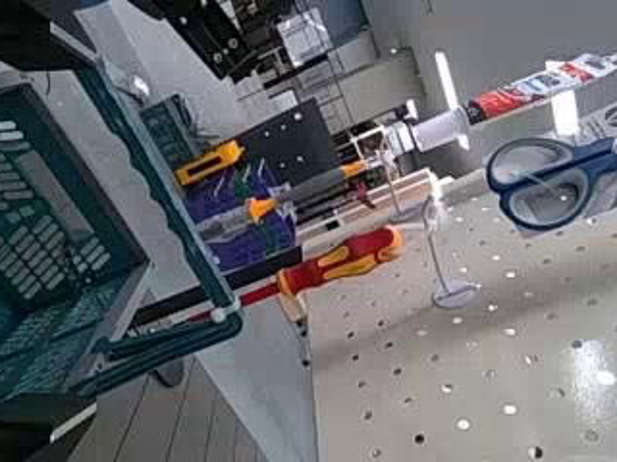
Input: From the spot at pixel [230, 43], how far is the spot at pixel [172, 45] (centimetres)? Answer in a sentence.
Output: It comes to 396.7 cm.
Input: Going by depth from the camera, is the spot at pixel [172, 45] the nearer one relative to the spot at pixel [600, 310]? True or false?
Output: false
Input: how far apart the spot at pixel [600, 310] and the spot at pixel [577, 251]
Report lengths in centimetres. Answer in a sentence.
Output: That's roughly 7.3 cm.
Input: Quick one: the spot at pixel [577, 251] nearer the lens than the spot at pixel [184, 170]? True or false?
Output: true
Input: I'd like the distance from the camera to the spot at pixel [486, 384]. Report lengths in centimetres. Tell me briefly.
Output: 27.0 cm or so.
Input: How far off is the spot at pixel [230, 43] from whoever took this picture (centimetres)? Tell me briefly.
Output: About 22.7 cm from the camera.
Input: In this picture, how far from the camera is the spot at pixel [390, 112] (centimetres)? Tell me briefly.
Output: About 576.9 cm from the camera.
